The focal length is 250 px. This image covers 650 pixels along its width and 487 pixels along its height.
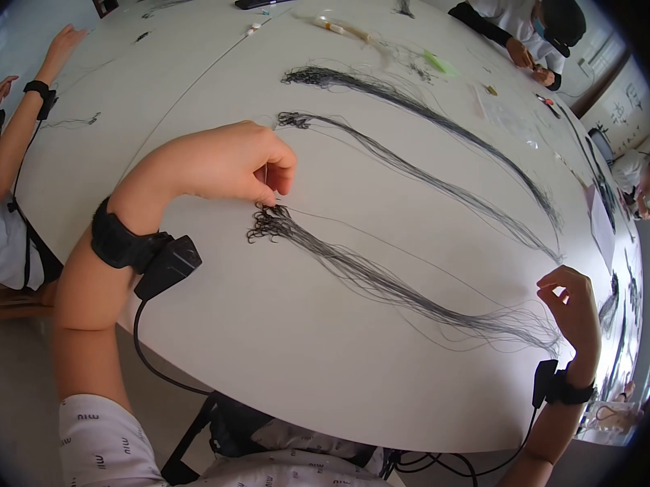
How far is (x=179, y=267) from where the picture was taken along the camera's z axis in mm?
167

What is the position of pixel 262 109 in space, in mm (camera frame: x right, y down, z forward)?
(-74, -167, 270)

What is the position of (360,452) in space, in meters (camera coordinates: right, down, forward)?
(0.059, 0.299, 0.261)

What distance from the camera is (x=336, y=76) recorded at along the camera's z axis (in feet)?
0.980

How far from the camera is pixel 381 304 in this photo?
231 mm

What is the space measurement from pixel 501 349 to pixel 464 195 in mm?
201

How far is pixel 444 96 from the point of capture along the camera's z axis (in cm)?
32.1

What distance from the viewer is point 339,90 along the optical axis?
0.296m

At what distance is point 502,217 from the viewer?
28.0 cm

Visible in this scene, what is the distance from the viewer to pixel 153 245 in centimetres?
16.0

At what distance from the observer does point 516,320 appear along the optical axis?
0.816 feet

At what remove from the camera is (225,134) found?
6.18 inches

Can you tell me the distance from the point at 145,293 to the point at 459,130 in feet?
1.439

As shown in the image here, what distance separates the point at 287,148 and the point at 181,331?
197 mm

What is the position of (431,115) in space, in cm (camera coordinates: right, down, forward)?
(15.8, -18.4, 30.2)
